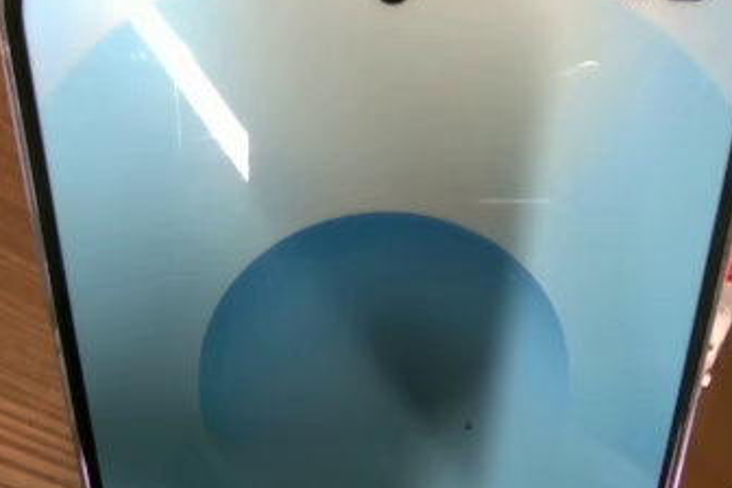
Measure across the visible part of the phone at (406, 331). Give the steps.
Actual size: about 7.1 cm
Opposite edges: (57, 331), (706, 331)
Size in the image = 706 - 57 = 649 px
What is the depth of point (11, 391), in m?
0.24
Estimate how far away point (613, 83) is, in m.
0.07
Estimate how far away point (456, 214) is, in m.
0.07
